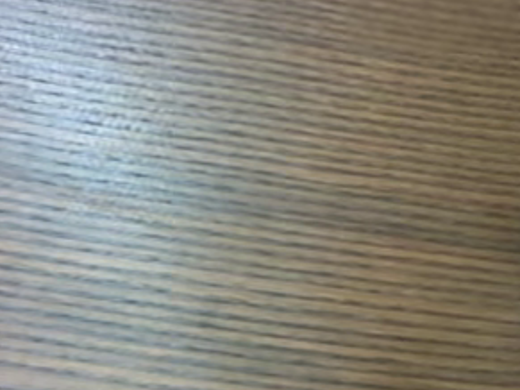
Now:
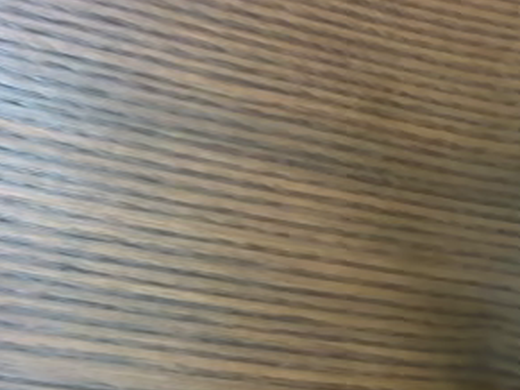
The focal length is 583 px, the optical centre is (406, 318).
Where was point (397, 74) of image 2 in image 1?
[463, 152]
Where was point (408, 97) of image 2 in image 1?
[473, 170]
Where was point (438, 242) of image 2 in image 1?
[506, 290]
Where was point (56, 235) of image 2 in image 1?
[197, 300]
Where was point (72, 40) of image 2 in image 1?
[208, 151]
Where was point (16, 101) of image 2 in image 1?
[169, 200]
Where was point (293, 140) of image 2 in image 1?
[379, 213]
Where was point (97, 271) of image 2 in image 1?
[229, 327]
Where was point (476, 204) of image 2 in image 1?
out of view
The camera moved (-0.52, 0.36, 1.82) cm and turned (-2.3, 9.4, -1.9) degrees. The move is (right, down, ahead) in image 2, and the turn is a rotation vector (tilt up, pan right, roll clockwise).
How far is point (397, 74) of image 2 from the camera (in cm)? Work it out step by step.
In image 1: (463, 152)
Lens distortion: small
Without the rotation = (463, 152) rotated by (2.3, -9.4, 1.9) degrees = (373, 127)
Parallax in y = 127 - 74 = 53 px
Pixels from centre = 127 - 318 = -191 px
Depth = (focal length * move down - pixels from centre * move ahead) / parallax = (583 * 0.36 - (-191) * 1.82) / 53 = (209.88 - (-347.62)) / 53 = 557.5 / 53 = 10.5 cm
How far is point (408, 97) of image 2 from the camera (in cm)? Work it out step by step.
In image 1: (473, 170)
Lens distortion: small
Without the rotation = (473, 170) rotated by (2.3, -9.4, 1.9) degrees = (383, 146)
Parallax in y = 146 - 97 = 49 px
Pixels from centre = 146 - 318 = -172 px
Depth = (focal length * move down - pixels from centre * move ahead) / parallax = (583 * 0.36 - (-172) * 1.82) / 49 = (209.88 - (-313.04)) / 49 = 522.92 / 49 = 10.7 cm
